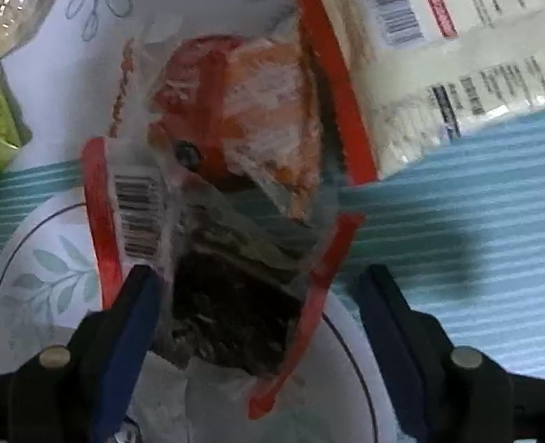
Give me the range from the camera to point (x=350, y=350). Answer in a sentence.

Along the camera's viewing axis, point (x=350, y=350) is 13.3 centimeters out.

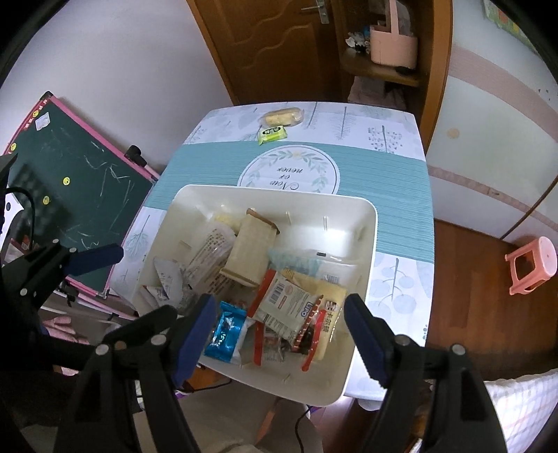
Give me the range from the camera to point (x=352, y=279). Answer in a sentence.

Along the camera's viewing axis, point (x=352, y=279) is 26.2 centimeters out.

